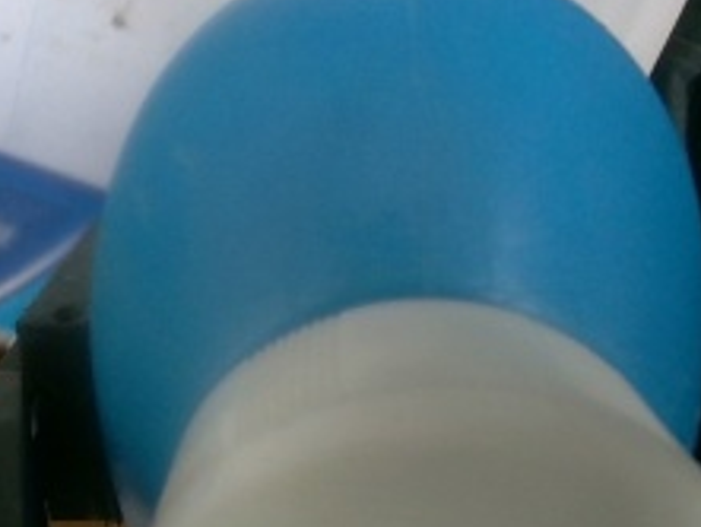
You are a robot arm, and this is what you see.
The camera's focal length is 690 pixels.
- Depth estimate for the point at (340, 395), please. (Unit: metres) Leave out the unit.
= 0.061
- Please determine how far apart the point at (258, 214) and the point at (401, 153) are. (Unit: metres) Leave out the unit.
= 0.018
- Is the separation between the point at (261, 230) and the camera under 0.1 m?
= yes
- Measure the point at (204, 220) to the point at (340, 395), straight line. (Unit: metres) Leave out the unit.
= 0.032
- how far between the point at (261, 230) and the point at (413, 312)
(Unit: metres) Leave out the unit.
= 0.021
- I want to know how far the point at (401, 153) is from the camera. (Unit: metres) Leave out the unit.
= 0.080
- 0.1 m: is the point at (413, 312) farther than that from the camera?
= no
